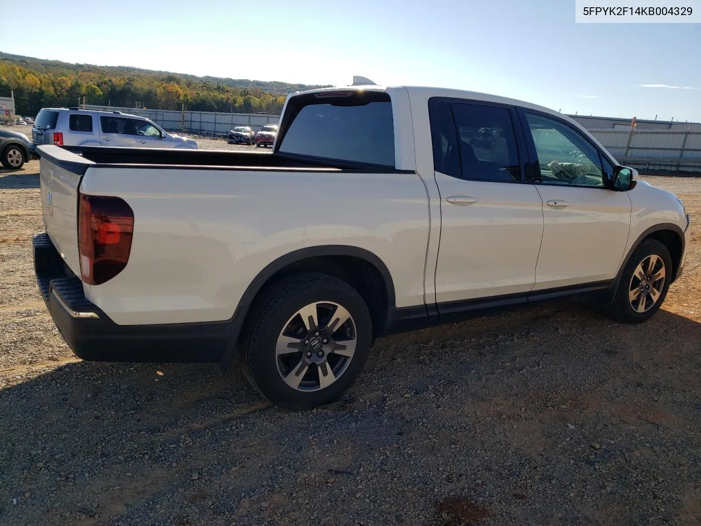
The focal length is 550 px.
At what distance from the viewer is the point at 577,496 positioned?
8.88 ft

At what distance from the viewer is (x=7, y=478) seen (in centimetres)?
261

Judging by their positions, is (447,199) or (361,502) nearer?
(361,502)

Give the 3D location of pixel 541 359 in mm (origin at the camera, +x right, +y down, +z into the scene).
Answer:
(1499, 761, 4310)

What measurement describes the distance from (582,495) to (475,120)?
2476 mm

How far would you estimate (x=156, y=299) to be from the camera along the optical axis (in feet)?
8.98

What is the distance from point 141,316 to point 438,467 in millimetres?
1711

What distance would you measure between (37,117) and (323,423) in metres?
15.2

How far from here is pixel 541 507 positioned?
2.62 meters

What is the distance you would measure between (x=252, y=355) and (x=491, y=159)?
7.17 feet

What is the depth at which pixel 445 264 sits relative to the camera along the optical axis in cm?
362

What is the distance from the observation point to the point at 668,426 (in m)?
3.41

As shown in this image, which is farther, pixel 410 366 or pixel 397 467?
pixel 410 366

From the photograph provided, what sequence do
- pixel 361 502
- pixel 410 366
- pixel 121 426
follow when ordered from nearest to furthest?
pixel 361 502 → pixel 121 426 → pixel 410 366

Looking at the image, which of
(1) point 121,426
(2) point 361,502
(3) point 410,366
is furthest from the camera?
(3) point 410,366

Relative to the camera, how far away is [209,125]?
50446 mm

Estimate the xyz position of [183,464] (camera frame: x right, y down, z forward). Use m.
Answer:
(-0.86, 1.03, 2.81)

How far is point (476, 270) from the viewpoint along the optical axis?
3.80 m

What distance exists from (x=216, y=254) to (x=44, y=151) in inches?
60.9

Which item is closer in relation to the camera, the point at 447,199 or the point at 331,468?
the point at 331,468

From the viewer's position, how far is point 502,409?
3506 mm

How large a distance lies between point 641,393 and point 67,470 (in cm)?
362

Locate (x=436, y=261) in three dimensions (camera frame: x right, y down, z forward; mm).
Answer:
(562, -9, 3568)
